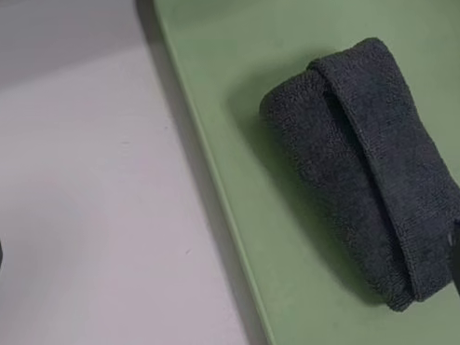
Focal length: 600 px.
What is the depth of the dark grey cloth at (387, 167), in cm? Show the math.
Physical size ~ 5.7 cm
Opposite edges: (324, 209), (431, 140)
Size in pixels = sqrt((431 - 324)**2 + (209 - 140)**2) = 127 px
Distance = focal length * physical size / size in pixels = 600 * 5.7 / 127 = 26.9 cm
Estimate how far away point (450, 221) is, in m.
0.262
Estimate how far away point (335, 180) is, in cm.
26.8
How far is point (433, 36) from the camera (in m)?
0.316
